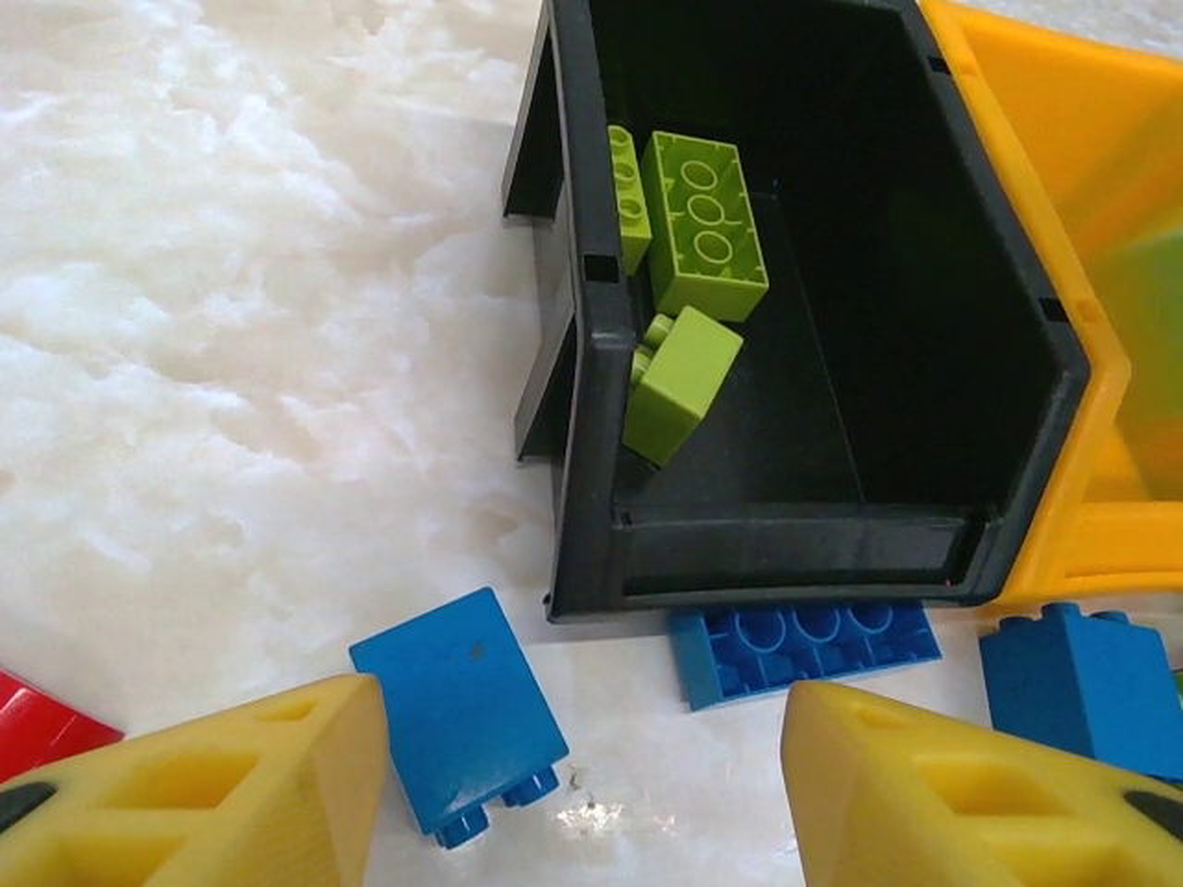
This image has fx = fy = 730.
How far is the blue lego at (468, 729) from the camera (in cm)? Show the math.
Actual span ≈ 3.8 cm
Opposite edges: (419, 618), (497, 795)
Apparent span = √((497 - 419)² + (795 - 618)²) = 193 px
Depth = focal length × actual span / apparent span = 730 × 3.8 / 193 = 14.4 cm
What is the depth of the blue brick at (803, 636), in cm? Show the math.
Actual span ≈ 6.6 cm
Opposite edges: (677, 663), (923, 611)
Apparent span = √((923 - 677)² + (663 - 611)²) = 251 px
Depth = focal length × actual span / apparent span = 730 × 6.6 / 251 = 19.2 cm
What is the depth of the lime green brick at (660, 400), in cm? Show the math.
Actual span ≈ 4.2 cm
Opposite edges: (634, 449), (707, 316)
Apparent span = √((707 - 634)² + (449 - 316)²) = 152 px
Depth = focal length × actual span / apparent span = 730 × 4.2 / 152 = 20.2 cm
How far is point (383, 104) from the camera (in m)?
0.26
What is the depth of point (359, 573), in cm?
18.2
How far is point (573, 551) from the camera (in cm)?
15.2
